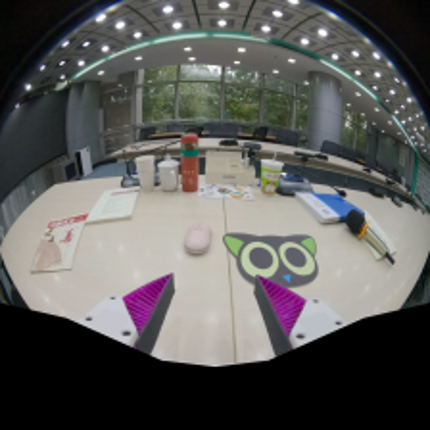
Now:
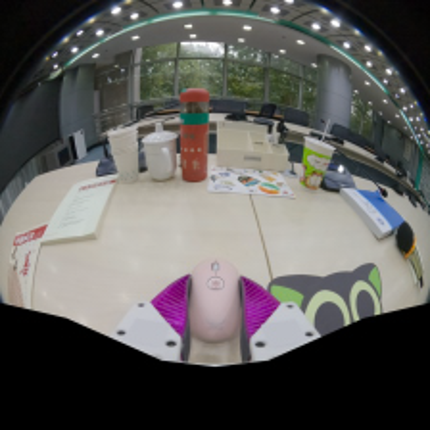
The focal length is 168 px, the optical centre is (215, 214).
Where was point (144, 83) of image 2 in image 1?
[146, 103]
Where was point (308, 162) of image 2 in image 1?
[263, 176]
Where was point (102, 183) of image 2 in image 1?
[129, 191]
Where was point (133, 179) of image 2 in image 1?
[150, 190]
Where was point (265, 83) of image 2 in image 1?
[261, 104]
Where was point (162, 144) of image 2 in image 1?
[170, 168]
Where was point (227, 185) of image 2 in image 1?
[210, 193]
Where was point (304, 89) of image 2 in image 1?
[299, 107]
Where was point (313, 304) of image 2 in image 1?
[249, 246]
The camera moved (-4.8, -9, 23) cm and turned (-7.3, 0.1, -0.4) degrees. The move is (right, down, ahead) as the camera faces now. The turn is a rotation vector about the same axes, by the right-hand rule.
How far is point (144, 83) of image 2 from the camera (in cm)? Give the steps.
Same point in image 1: (146, 103)
Lens distortion: too large to triangulate
Estimated depth ≈ 340.4 cm
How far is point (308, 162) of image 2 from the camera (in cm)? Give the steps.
Same point in image 1: (263, 176)
Lens distortion: too large to triangulate
Estimated depth ≈ 35.9 cm
